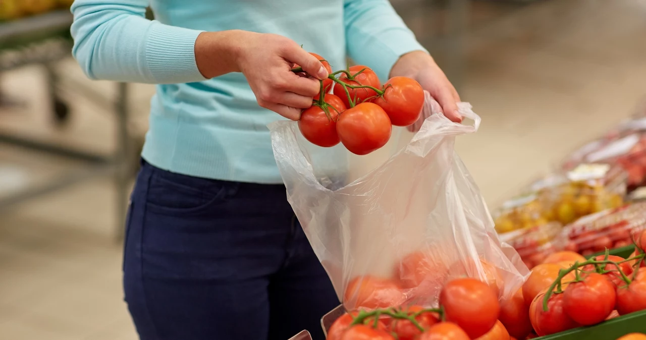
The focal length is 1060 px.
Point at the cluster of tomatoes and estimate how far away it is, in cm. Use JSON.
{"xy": [359, 108], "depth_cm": 121.5}
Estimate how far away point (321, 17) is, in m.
1.425
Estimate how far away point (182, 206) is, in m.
1.400
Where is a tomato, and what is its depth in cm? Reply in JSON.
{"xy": [372, 293], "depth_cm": 129.4}
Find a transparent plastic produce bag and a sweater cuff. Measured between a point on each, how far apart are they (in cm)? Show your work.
Transparent plastic produce bag: pixel (395, 215), depth ≈ 132.3 cm
Sweater cuff: pixel (172, 54), depth ≈ 126.1 cm
Gap in the image plane ≈ 33.4 cm
Depth gap = 132.3 − 126.1 = 6.2 cm
Total distance = √(gap in the image plane² + depth gap²) = √(33.4² + 6.2²) = 34.0 cm
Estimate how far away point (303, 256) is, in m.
1.459
